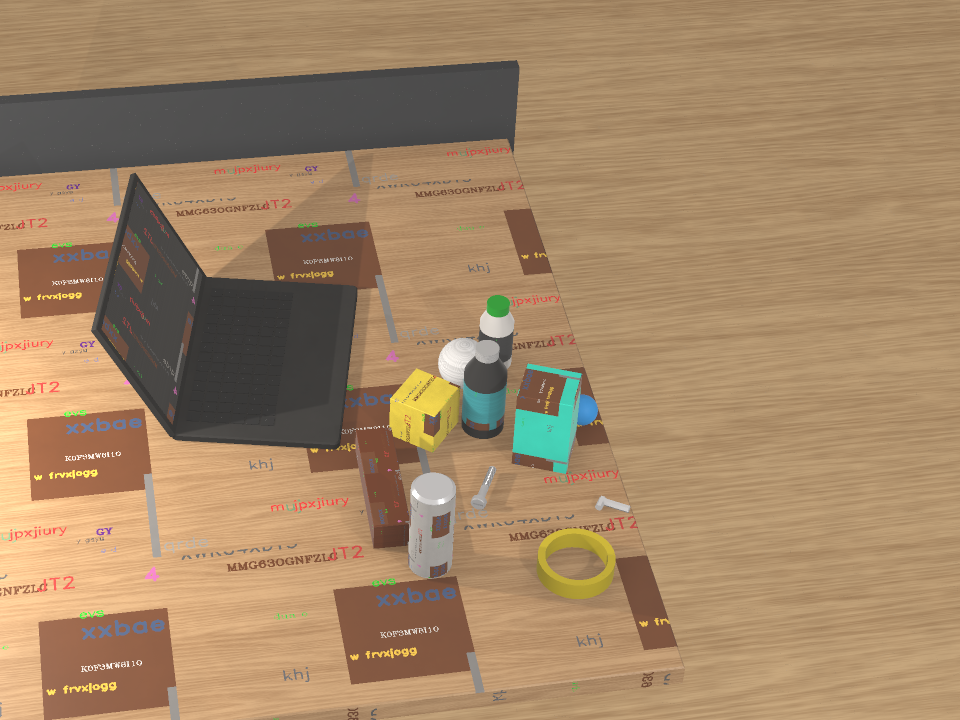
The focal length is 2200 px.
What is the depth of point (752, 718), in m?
3.36
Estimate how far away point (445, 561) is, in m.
2.63
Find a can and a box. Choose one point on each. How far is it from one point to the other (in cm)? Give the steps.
Can: pixel (431, 525), depth ≈ 257.8 cm
Box: pixel (546, 418), depth ≈ 273.2 cm
Difference in the image plane ≈ 18.5 cm
Depth difference = 273.2 − 257.8 = 15.4 cm
Straight-line distance = √(difference in the image plane² + depth difference²) = √(18.5² + 15.4²) = 24.1 cm
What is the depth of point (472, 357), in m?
2.85
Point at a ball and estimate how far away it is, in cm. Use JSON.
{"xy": [586, 410], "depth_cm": 282.9}
